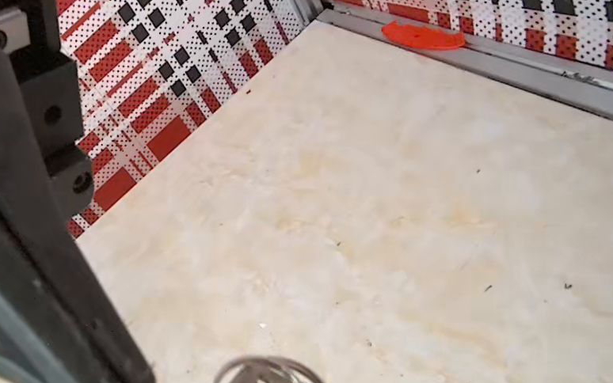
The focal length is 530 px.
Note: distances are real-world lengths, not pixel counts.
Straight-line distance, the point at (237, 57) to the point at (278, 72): 4.1 inches.
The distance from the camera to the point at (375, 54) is 27.2 inches.
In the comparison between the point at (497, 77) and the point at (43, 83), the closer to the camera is the point at (43, 83).
